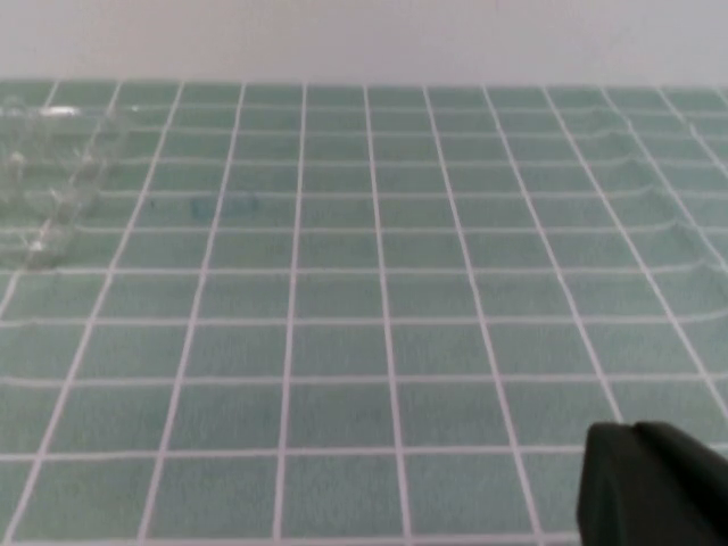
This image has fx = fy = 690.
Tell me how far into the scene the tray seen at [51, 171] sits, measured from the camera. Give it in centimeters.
Relative to the camera, the tray seen at [51, 171] sits at a depth of 43.4 centimeters.
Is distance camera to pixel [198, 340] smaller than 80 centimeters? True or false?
True.
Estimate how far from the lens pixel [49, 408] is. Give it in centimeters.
Pixel [49, 408] is at a depth of 29.7 centimeters.
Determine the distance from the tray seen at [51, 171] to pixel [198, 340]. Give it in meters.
In the real scene, the tray seen at [51, 171] and pixel [198, 340] are separated by 0.185 meters, point to point.
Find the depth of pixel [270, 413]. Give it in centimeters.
The z-distance from the camera to pixel [270, 413] is 29.8 centimeters.
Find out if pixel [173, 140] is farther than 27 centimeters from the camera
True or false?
True.
